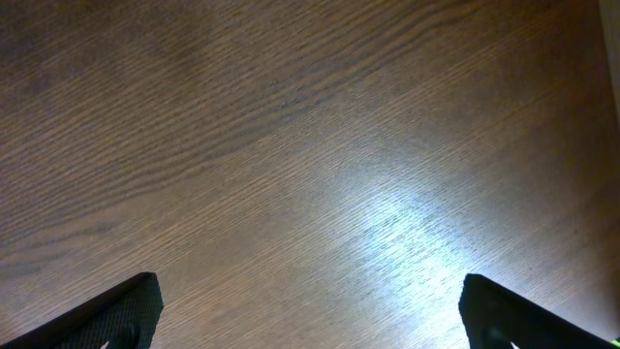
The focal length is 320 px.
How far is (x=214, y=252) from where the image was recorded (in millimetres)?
223

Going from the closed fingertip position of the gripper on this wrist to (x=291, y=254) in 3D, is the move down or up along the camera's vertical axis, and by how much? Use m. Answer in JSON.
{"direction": "down", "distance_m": 0.026}

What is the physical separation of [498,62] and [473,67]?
0.067 ft

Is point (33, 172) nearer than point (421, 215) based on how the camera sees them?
Yes

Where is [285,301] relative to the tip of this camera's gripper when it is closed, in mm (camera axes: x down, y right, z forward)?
(66, -17, 150)

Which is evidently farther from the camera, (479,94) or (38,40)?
(479,94)

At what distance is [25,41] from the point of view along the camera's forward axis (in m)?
0.169

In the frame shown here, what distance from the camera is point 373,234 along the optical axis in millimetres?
244

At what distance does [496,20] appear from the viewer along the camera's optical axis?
217 mm

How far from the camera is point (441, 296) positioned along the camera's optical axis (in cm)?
27.4

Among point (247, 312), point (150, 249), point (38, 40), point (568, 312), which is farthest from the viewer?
point (568, 312)

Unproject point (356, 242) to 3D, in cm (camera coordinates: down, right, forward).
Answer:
(5.4, 3.8, 24.3)

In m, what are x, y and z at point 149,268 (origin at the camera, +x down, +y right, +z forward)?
(0.066, -0.109, 0.217)

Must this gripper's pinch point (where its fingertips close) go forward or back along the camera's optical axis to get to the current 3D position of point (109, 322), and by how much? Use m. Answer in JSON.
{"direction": "back", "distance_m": 0.023}

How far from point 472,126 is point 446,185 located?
4.8 centimetres

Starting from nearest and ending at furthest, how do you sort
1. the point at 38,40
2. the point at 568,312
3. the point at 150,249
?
the point at 38,40 < the point at 150,249 < the point at 568,312

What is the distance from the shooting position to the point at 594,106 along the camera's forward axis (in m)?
0.252

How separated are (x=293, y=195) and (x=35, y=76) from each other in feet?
0.542

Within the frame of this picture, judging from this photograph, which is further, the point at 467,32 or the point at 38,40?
the point at 467,32

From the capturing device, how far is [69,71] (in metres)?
0.176

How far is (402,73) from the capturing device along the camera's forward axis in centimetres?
21.4

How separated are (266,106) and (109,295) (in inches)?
5.84

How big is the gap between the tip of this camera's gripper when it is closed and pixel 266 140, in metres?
0.130

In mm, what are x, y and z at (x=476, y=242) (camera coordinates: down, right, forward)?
(59, 144, 266)

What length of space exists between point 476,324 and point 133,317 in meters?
0.092

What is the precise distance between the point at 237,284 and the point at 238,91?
13.9 cm

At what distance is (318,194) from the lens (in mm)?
226
